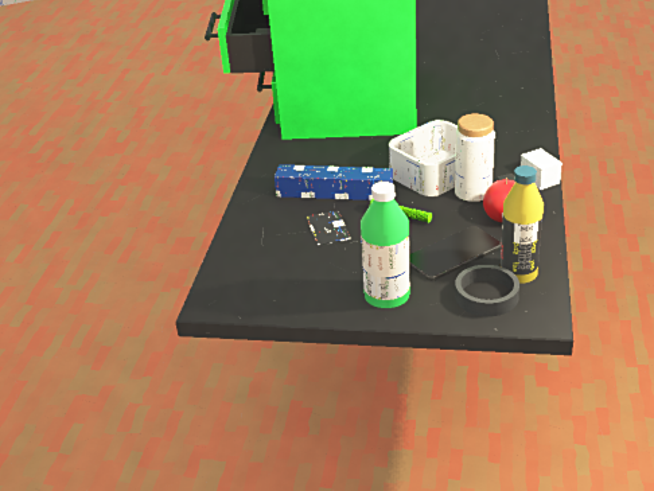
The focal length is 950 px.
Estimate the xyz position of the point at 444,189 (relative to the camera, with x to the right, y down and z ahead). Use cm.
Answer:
(19.8, -9.5, 159.2)

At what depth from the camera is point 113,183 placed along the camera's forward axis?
113.64 inches

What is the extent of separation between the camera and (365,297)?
1.37 meters

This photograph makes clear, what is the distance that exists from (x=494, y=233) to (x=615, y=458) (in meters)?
0.67

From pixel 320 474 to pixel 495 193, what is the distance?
0.73 m

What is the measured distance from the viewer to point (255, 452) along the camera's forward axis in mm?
1952

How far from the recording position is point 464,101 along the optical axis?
6.125 feet

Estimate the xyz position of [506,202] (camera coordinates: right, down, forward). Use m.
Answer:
(0.252, -0.061, 1.325)

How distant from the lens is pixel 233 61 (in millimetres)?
1726

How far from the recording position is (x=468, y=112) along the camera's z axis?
1829 millimetres

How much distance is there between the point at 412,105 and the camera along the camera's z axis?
5.698ft

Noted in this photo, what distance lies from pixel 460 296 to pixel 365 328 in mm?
143

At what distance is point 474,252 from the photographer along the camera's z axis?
1.43 meters

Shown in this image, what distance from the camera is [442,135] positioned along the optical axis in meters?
1.69

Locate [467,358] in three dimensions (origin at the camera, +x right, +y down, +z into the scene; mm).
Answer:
(320, 257, 2143)

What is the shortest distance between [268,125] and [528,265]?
0.67 metres
